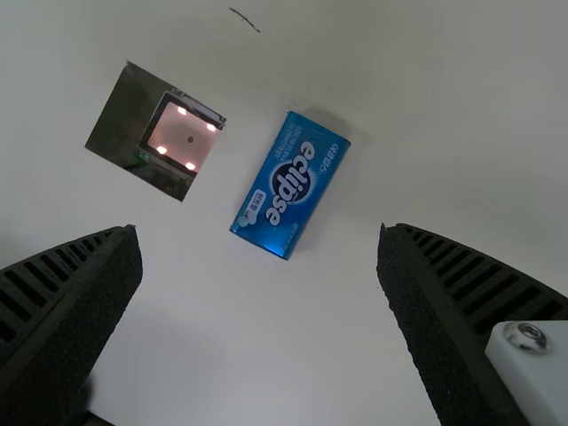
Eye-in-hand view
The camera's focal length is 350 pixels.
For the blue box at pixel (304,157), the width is 4 cm.
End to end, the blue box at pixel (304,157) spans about 8 cm.
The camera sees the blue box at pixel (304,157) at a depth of 19 cm.
